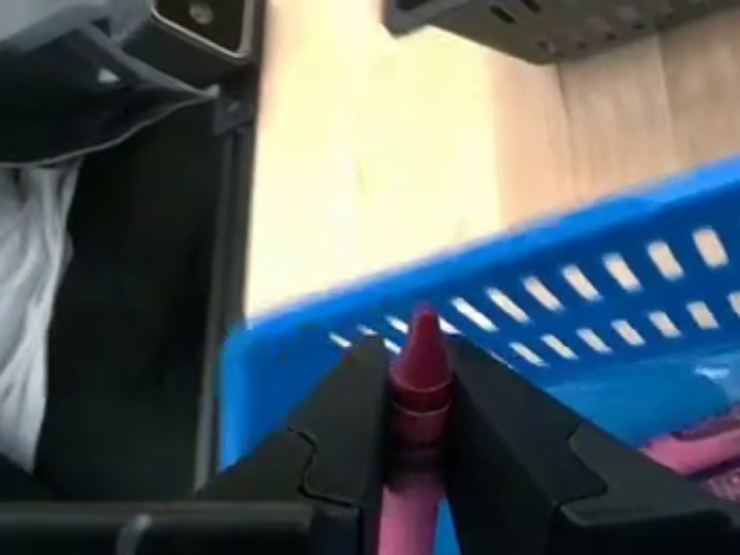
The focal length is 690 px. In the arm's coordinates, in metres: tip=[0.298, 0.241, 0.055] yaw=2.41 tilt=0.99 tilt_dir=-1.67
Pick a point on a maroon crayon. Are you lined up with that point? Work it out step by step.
Maroon crayon: at (411, 439)
Going straight down, the gripper lands at: (589, 403)
Gap right in the image ≈ 0.009 m, after correcting for the viewing angle (in raw pixels, the point is left of the landing spot)
Gap up in the image ≈ -0.015 m
Image right, in the arm's axes = (cos(yaw), sin(yaw)) = (cos(2.41), sin(2.41)) = (-0.744, 0.668)
Image up, in the arm's axes = (-sin(yaw), cos(yaw)) = (-0.668, -0.744)
Move = gap right * image right + gap up * image up = 0.009 * (-0.744, 0.668) + (-0.015) * (-0.668, -0.744) = (0.003, 0.017) m
Target = tip + move = (0.298, 0.241) + (0.003, 0.017) = (0.301, 0.258) m
Distance to move = sqrt(0.003^2 + 0.017^2) = 0.017 m
Lined up (within 0.02 m)? 0.017 < 0.02, so yes
